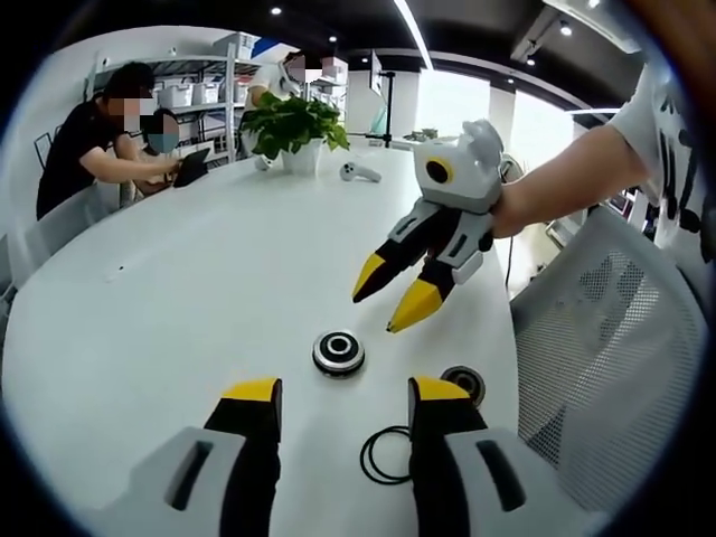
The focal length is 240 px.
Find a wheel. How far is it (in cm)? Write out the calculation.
Pixel: (337, 354)
Edges: (312, 353), (364, 353)
Span in the image = 364 - 312 = 52 px
Real span: about 4.1 cm
Depth = focal length * real span / span in the image = 240 * 4.1 / 52 = 18.9 cm
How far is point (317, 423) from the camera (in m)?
0.15
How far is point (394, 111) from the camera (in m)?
4.17
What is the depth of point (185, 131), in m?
1.75
